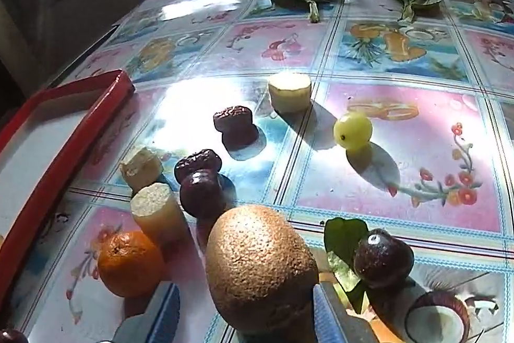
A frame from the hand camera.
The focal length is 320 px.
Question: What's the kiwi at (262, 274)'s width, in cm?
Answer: 4.4 cm

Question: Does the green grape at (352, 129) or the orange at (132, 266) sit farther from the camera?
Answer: the green grape

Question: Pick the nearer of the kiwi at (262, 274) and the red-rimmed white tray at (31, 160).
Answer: the kiwi

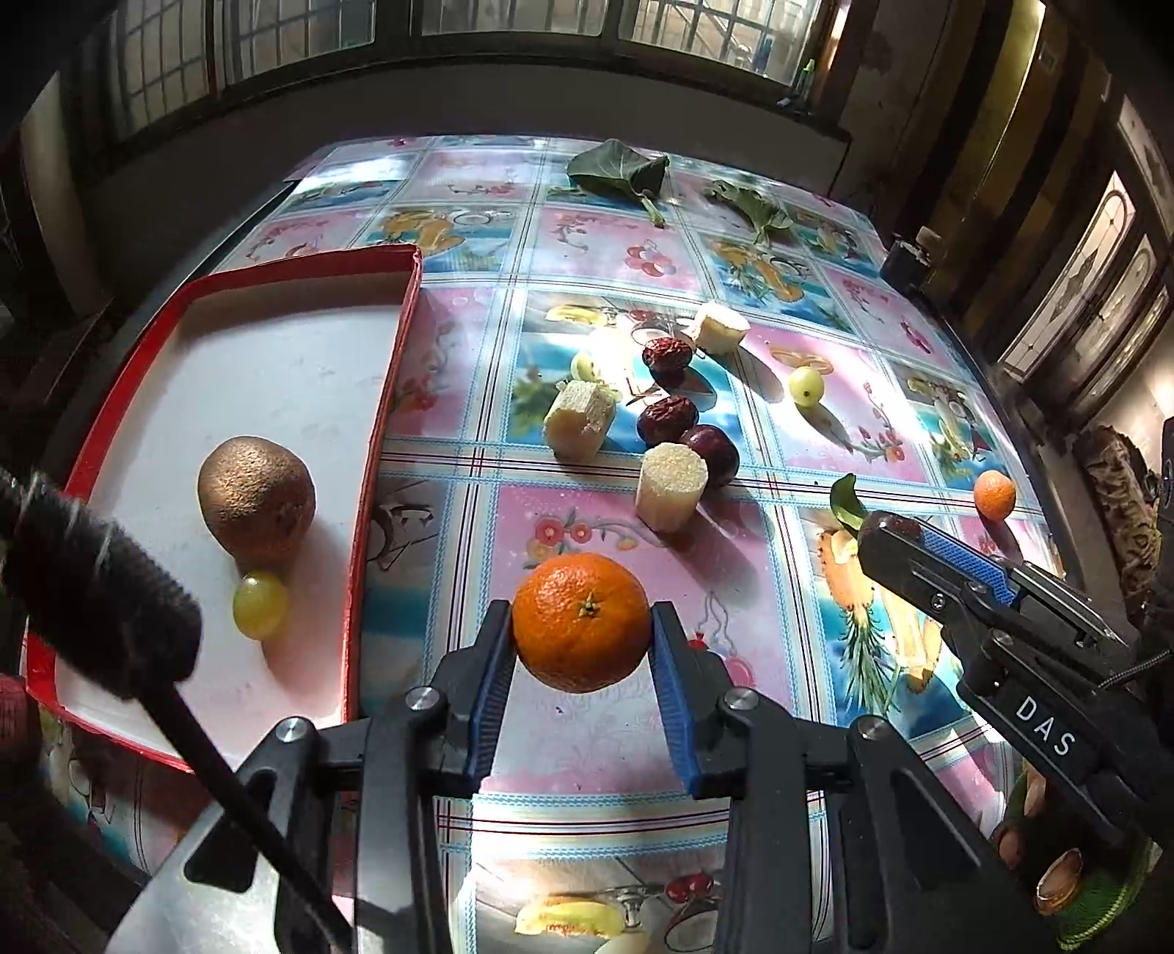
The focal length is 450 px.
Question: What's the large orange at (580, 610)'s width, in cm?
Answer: 3.4 cm

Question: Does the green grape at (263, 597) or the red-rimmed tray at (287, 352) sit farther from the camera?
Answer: the red-rimmed tray

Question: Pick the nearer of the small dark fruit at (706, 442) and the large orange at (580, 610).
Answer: the large orange

